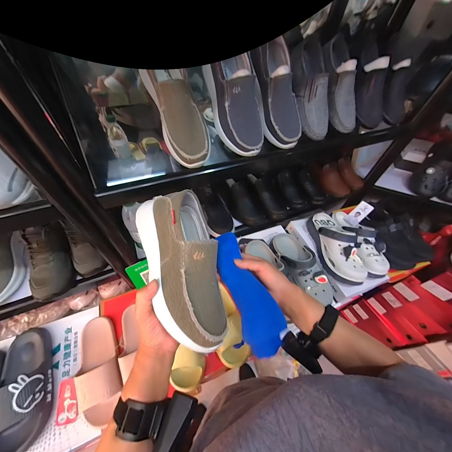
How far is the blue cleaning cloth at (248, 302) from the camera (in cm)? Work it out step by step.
Opposite edges: (227, 232), (274, 355)
Real size parallel to the image plane ~ 23.5 cm
Apparent size = sqrt((274 - 227)**2 + (355 - 232)**2) = 132 px
Focal length ~ 190 px
Distance = focal length * real size / apparent size = 190 * 23.5 / 132 = 33.8 cm
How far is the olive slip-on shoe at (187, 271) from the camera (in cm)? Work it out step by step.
Opposite edges: (172, 193), (205, 354)
Real size parallel to the image plane ~ 26.5 cm
Apparent size = sqrt((205 - 172)**2 + (354 - 193)**2) = 164 px
Distance = focal length * real size / apparent size = 190 * 26.5 / 164 = 30.7 cm
